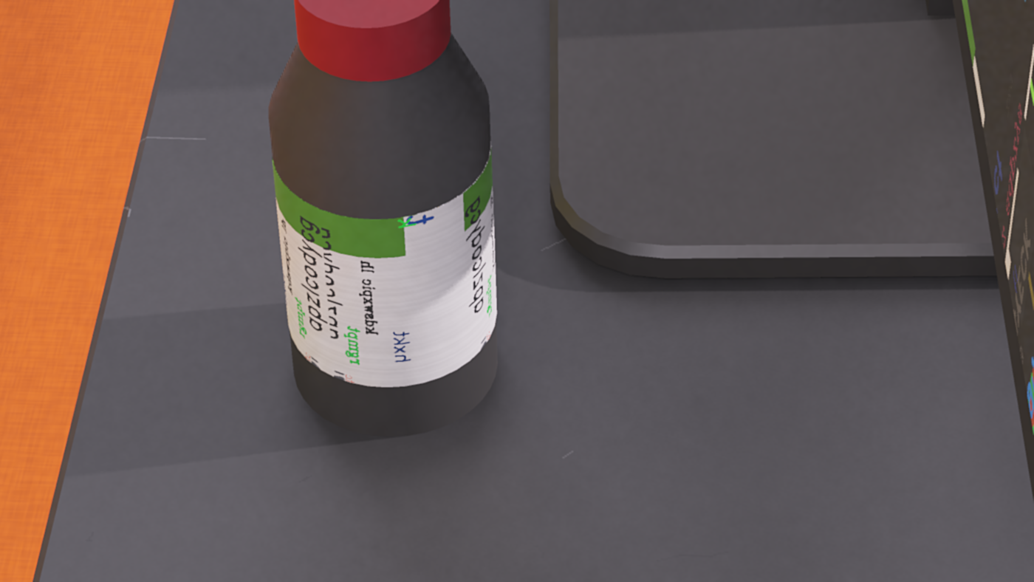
| lens-to-bottle seen at (385, 216) distance (cm) | 58.0 |
| the surface at (1012, 281) camera depth (cm) | 51.0 |
| estimated 3D distance, the surface at (465, 573) to the bottle seen at (385, 216) (cm) | 7.5 |
| estimated 3D distance, the surface at (70, 120) to the surface at (1012, 281) (cm) | 138.4 |
| farther from camera (the surface at (70, 120) vs the surface at (465, 573)) | surface at (70, 120) |
| d(the surface at (504, 347), the surface at (873, 263)) (cm) | 8.4 |
